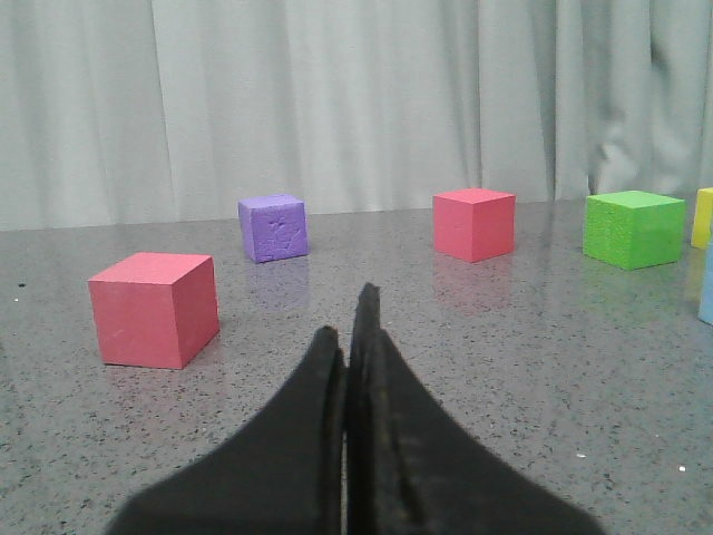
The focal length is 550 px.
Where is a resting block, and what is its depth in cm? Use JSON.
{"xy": [154, 303], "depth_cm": 35.4}
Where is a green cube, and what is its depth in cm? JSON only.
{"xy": [632, 227], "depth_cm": 49.7}
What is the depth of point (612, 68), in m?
0.772
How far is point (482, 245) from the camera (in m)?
0.552
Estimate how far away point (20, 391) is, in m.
0.348
